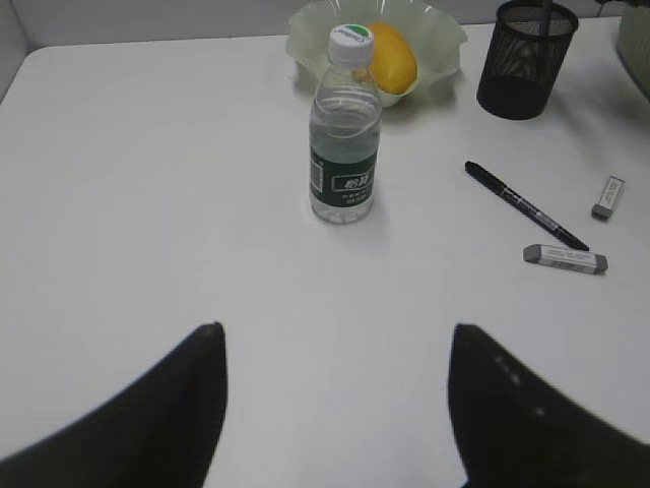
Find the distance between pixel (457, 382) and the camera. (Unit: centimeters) 11
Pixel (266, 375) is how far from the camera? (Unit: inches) 14
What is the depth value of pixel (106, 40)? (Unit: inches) 26
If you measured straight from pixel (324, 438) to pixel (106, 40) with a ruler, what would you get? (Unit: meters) 0.57
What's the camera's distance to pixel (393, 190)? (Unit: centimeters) 49
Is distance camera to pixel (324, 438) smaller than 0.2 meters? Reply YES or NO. NO
